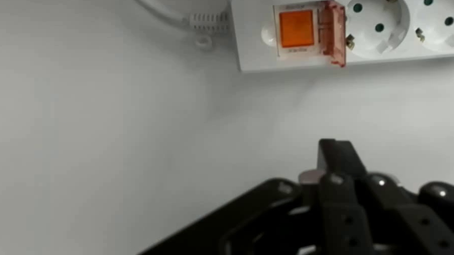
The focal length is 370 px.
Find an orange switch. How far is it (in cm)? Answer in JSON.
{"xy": [296, 20], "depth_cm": 22.9}
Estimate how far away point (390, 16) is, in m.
0.23
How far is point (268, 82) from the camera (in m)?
0.28
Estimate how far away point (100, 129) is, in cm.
31.0
